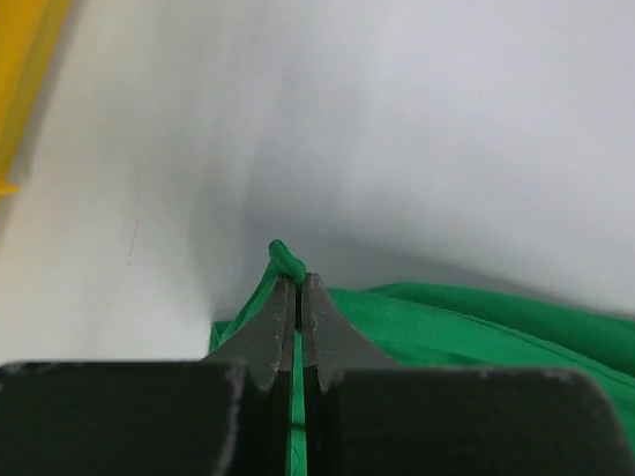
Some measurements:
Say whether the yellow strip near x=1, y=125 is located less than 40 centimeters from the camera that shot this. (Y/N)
Y
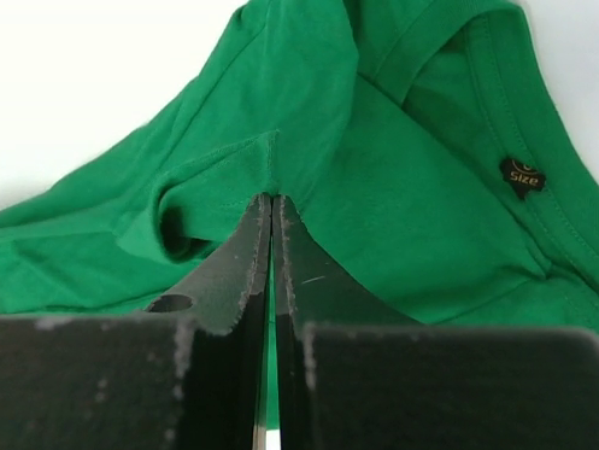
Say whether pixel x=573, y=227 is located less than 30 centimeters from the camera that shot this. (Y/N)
Y
